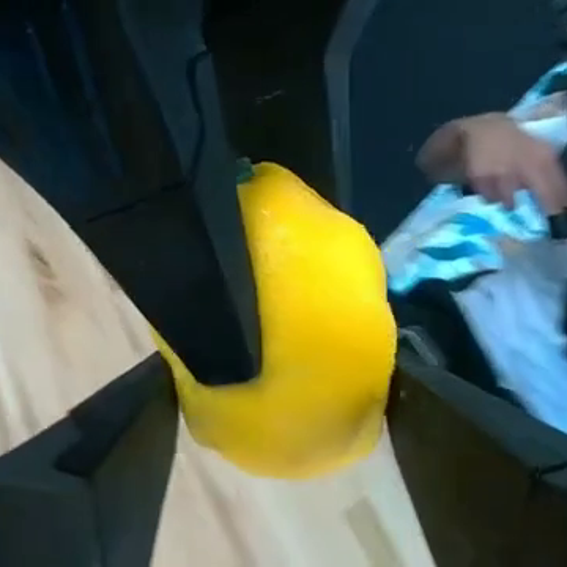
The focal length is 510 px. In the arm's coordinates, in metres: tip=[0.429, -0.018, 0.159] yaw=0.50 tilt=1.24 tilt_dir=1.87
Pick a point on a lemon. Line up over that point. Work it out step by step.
Lemon: pixel (290, 424)
Going straight down, the gripper lands at: (286, 376)
Gap right in the picture ≈ -0.002 m
Gap up in the picture ≈ -0.015 m
Picture right, in the arm's axes = (cos(yaw), sin(yaw)) = (cos(0.50), sin(0.50)) = (0.878, 0.479)
Picture up, in the arm's axes = (-sin(yaw), cos(yaw)) = (-0.479, 0.878)
Move = gap right * picture right + gap up * picture up = -0.002 * (0.878, 0.479) + (-0.015) * (-0.479, 0.878) = (0.005, -0.014) m
Goal = tip + move = (0.429, -0.018) + (0.005, -0.014) = (0.434, -0.032) m
Length of the move = sqrt(0.005^2 + (-0.014)^2) = 0.015 m
Already lined up (within 0.02 m)? 0.015 < 0.02, so yes
